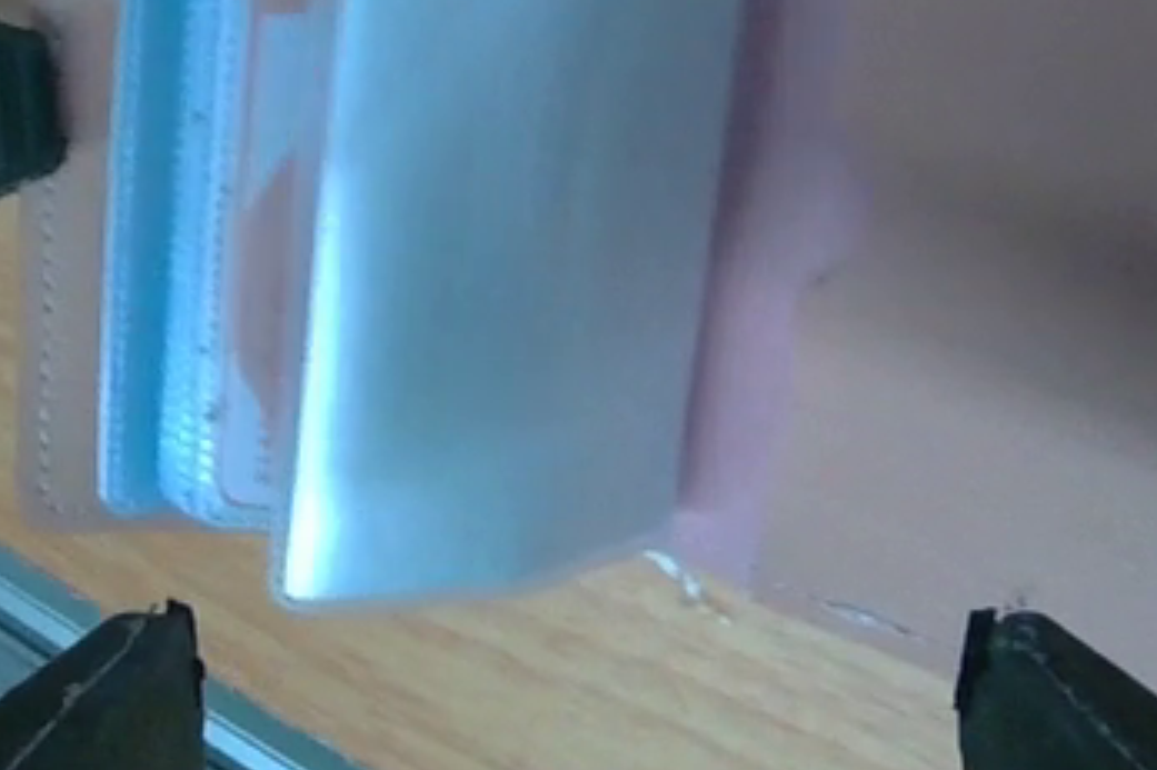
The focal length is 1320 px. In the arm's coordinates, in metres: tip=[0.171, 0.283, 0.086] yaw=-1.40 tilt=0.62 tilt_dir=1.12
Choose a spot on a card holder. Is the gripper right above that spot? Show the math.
Card holder: at (948, 261)
Going straight down, the gripper lands at: (896, 434)
Error right in the picture ≈ 0.006 m
Error up in the picture ≈ 0.022 m
Picture right, in the arm's axes = (cos(yaw), sin(yaw)) = (cos(-1.40), sin(-1.40)) = (0.170, -0.985)
Picture up, in the arm's axes = (-sin(yaw), cos(yaw)) = (0.985, 0.170)
Move = error right × picture right + error up × picture up = 0.006 × (0.170, -0.985) + 0.022 × (0.985, 0.170) = (0.023, -0.002) m
Target = tip + move = (0.171, 0.283) + (0.023, -0.002) = (0.194, 0.281) m
Length of the move = √(0.023² + (-0.002)²) = 0.023 m
Lined up (within 0.02 m)? 0.023 ≥ 0.02, so no
